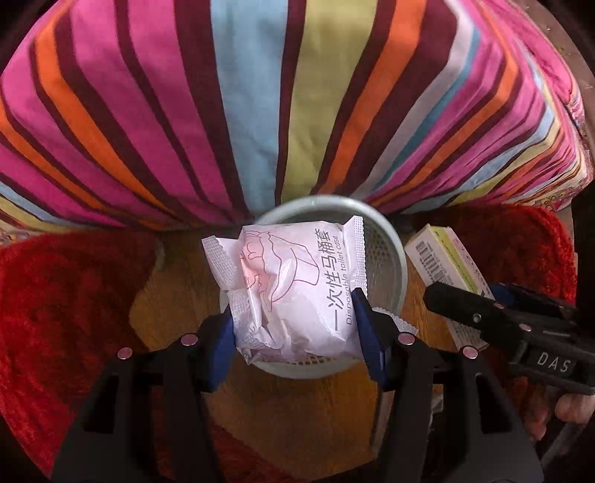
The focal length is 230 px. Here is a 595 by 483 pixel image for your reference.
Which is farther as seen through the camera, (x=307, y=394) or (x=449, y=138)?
(x=307, y=394)

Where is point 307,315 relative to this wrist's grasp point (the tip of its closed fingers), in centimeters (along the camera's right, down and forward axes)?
(0.4, -0.5, -4.2)

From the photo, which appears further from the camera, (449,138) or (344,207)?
(344,207)

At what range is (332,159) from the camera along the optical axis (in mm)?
171

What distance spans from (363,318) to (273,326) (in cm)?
3.8

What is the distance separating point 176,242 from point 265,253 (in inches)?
17.56

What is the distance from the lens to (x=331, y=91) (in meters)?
0.102

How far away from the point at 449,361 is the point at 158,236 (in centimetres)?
53.7

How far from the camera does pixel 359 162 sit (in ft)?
0.580

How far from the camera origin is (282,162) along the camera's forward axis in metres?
0.165

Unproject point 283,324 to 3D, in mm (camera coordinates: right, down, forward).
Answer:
(-6, 33, 89)

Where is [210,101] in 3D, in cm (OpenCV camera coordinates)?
(-4.4, -7.1, 9.4)

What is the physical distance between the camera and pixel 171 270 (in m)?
0.459

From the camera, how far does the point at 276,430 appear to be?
47.1cm

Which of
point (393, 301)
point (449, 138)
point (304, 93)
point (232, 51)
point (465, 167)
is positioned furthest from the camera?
point (393, 301)

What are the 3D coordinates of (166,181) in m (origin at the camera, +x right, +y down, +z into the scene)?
(-0.104, -0.048, 0.156)

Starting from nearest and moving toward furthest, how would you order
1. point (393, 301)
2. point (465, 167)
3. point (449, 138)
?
point (449, 138) < point (465, 167) < point (393, 301)

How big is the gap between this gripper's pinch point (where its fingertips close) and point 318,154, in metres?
0.107

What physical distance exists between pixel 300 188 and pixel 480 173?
0.724 ft

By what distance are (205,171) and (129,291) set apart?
189 millimetres

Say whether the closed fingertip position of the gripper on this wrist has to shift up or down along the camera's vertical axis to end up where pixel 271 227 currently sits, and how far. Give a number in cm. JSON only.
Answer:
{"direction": "up", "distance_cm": 4.2}

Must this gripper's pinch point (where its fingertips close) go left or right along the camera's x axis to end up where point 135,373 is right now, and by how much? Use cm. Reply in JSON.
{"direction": "left", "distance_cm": 5.3}

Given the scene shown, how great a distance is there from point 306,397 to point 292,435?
0.152 metres

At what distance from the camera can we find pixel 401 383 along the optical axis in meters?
0.053

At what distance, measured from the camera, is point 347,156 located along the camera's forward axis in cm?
16.8

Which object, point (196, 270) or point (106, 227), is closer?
point (106, 227)

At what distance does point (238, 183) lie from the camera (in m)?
0.181
